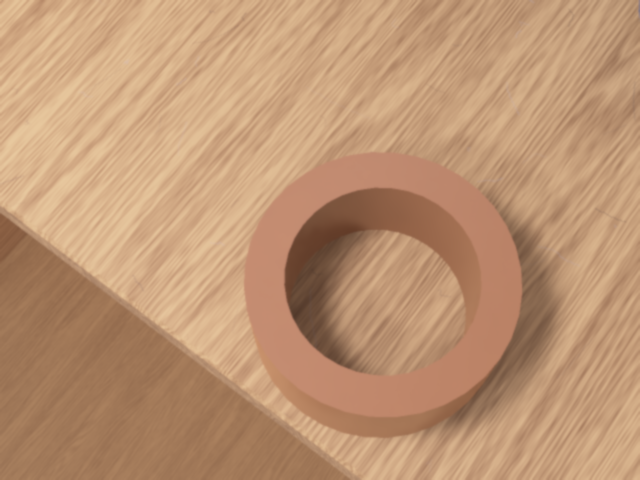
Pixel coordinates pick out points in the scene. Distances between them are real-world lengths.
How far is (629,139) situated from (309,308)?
0.166m

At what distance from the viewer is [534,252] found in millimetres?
448

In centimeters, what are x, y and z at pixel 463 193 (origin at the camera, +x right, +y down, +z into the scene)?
(5.7, -1.8, 40.6)

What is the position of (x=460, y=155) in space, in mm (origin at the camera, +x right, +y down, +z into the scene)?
(64, -38, 464)

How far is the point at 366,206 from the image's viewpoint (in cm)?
42.5

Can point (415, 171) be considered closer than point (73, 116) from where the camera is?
Yes

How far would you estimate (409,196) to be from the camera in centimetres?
41.0

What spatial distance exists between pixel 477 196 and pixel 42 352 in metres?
1.075

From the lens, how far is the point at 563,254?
1.468 ft

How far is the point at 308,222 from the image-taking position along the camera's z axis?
1.332 ft

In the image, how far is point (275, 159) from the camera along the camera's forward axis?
464 mm

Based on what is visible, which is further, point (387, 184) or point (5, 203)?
point (5, 203)

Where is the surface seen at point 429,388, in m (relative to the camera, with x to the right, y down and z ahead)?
(0.041, 0.055, 0.379)

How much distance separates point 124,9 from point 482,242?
21.4 centimetres

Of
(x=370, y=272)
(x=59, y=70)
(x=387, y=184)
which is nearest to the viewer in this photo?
(x=387, y=184)

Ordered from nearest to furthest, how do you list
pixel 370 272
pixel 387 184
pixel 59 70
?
pixel 387 184, pixel 370 272, pixel 59 70

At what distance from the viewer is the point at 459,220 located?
402 mm

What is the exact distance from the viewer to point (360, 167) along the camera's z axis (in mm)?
410

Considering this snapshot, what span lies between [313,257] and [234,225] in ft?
0.125

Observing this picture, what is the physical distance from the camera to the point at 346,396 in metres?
0.378

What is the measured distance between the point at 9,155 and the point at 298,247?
0.484ft

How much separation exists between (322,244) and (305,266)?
1.2 cm
